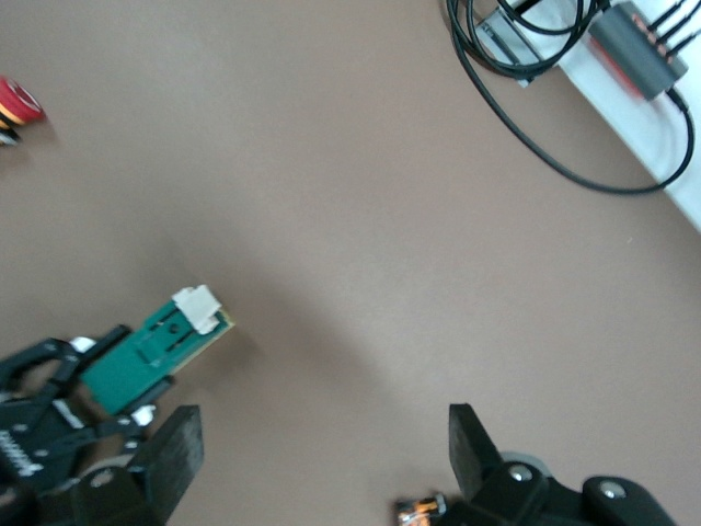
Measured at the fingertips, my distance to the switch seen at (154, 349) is 9in.
